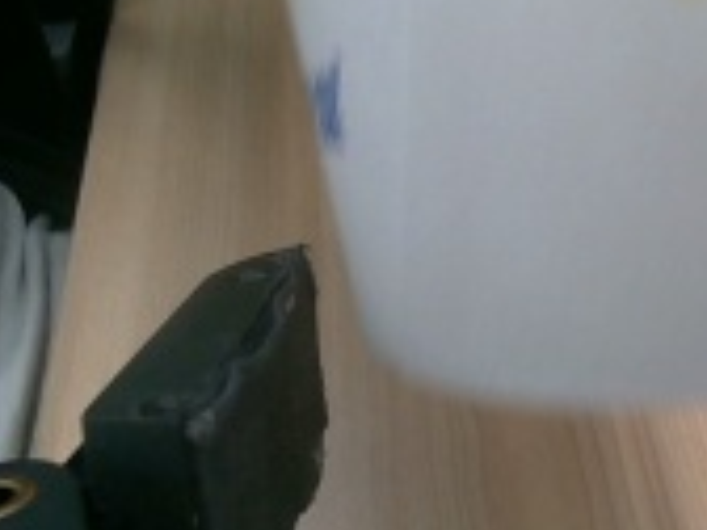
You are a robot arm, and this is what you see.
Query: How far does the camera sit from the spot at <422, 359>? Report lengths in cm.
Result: Approx. 7.1 cm
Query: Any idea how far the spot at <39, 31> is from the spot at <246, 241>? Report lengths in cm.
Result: Approx. 14.9 cm
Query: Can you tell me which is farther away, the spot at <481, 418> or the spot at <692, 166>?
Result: The spot at <481, 418>
